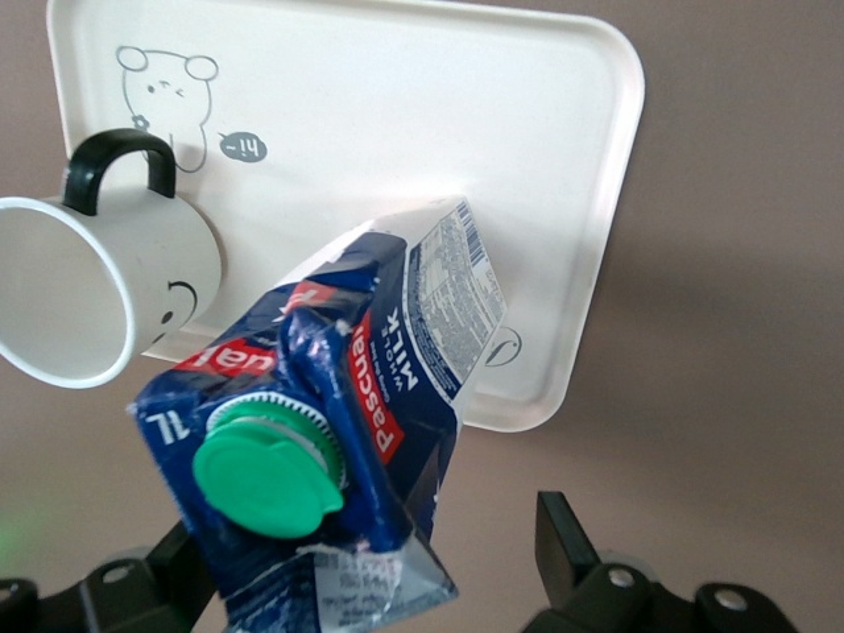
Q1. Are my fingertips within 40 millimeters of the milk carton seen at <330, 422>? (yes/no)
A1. No.

